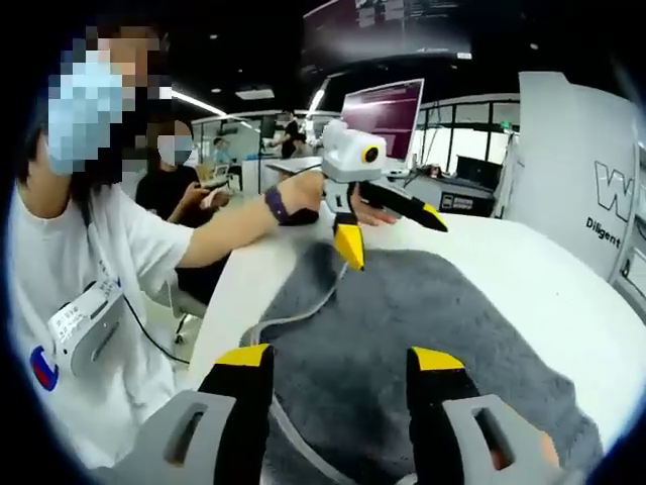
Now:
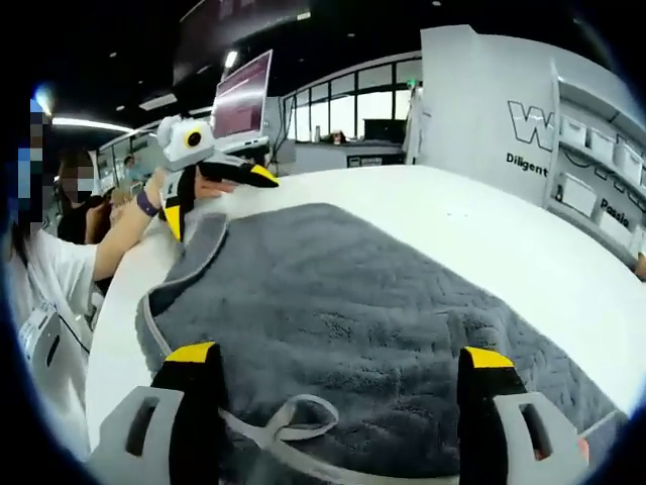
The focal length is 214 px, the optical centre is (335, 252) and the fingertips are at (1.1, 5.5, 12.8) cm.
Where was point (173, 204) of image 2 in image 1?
[345, 221]
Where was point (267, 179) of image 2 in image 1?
[440, 222]
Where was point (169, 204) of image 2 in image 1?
[338, 220]
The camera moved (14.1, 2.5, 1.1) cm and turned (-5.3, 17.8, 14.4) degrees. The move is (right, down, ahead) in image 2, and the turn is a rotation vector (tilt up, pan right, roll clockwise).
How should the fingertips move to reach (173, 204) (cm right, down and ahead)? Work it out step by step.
Same point in image 1: (345, 221)
Lens distortion: too large to triangulate
Depth by eye ≈ 20.7 cm
Right of the camera ≈ -20.4 cm
Down from the camera ≈ -6.1 cm
From the fingertips = (right, down, depth) − fingertips = (-20.4, -6.1, 20.7) − (1.1, 5.5, 12.8) = (-21.5, -11.6, 7.9) cm
Would closing now pinch that exact spot? no
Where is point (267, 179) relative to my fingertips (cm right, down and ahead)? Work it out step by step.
Same point in image 1: (440, 222)
Lens distortion: too large to triangulate
Depth by eye ≈ 29.7 cm
Right of the camera ≈ -10.1 cm
Down from the camera ≈ -11.0 cm
From the fingertips = (right, down, depth) − fingertips = (-10.1, -11.0, 29.7) − (1.1, 5.5, 12.8) = (-11.2, -16.5, 16.9) cm
Would closing now pinch that exact spot? no
